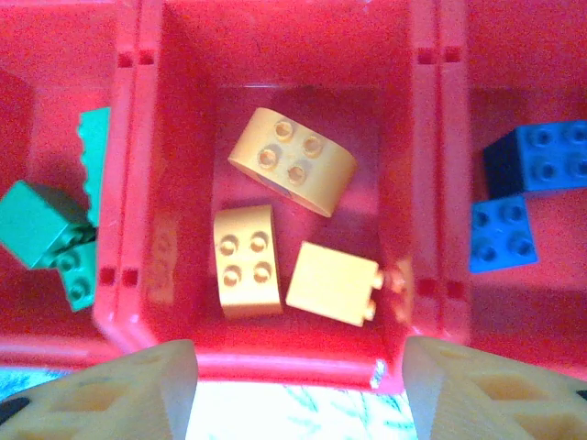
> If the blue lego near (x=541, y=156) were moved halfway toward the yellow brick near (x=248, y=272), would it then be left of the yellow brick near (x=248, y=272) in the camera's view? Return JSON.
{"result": "no"}
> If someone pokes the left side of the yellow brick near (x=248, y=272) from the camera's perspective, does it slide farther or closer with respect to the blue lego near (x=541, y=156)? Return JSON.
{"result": "closer"}
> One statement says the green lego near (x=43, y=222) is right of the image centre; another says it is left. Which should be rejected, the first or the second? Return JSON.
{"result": "the first"}
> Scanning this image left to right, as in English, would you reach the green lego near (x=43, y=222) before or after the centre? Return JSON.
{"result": "before"}
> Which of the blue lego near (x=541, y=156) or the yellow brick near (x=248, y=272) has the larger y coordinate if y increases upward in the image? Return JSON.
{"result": "the blue lego"}
